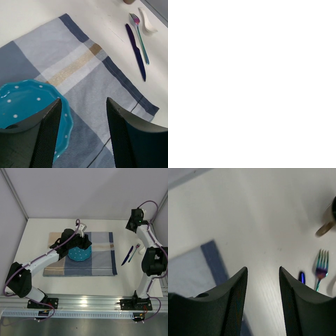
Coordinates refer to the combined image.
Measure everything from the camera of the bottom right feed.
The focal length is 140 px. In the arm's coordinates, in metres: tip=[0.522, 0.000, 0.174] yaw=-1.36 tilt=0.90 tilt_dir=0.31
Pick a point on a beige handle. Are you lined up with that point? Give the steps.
Beige handle: at (325, 229)
Going straight down, the gripper lands at: (273, 261)
Error right in the picture ≈ 0.089 m
Error up in the picture ≈ 0.056 m
Picture right, in the arm's axes = (cos(yaw), sin(yaw)) = (cos(-1.36), sin(-1.36)) = (0.209, -0.978)
Picture up, in the arm's axes = (-sin(yaw), cos(yaw)) = (0.978, 0.209)
Move = error right * picture right + error up * picture up = 0.089 * (0.209, -0.978) + 0.056 * (0.978, 0.209) = (0.073, -0.075) m
New position = tip + move = (0.522, 0.000) + (0.073, -0.075) = (0.595, -0.075) m
Distance to move = sqrt(0.073^2 + (-0.075)^2) = 0.105 m
Lined up (within 0.02 m)? 0.105 >= 0.02, so no
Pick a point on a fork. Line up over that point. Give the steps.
Fork: at (321, 267)
Going straight down, the gripper lands at: (273, 261)
Error right in the picture ≈ 0.098 m
Error up in the picture ≈ -0.013 m
Picture right, in the arm's axes = (cos(yaw), sin(yaw)) = (cos(-1.36), sin(-1.36)) = (0.209, -0.978)
Picture up, in the arm's axes = (-sin(yaw), cos(yaw)) = (0.978, 0.209)
Move = error right * picture right + error up * picture up = 0.098 * (0.209, -0.978) + (-0.013) * (0.978, 0.209) = (0.008, -0.099) m
New position = tip + move = (0.522, 0.000) + (0.008, -0.099) = (0.530, -0.099) m
Distance to move = sqrt(0.008^2 + (-0.099)^2) = 0.099 m
Lined up already (within 0.02 m)? 0.099 >= 0.02, so no
